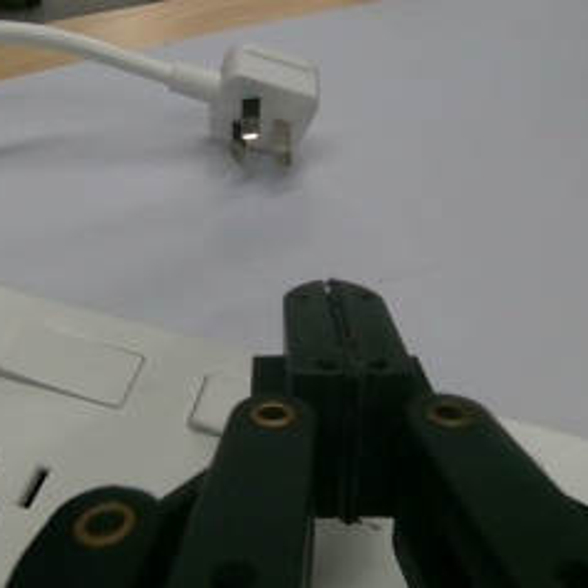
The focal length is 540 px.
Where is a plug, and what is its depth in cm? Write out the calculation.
Location: (264, 93)
Edge pixels: (173, 78), (309, 123)
Span in pixels = √((309 − 173)² + (123 − 78)²) = 143 px
Actual span ≈ 5.1 cm
Depth = focal length × actual span / span in pixels = 540 × 5.1 / 143 = 19.3 cm
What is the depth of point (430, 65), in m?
0.276
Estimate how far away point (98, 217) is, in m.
0.185
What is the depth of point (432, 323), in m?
0.167
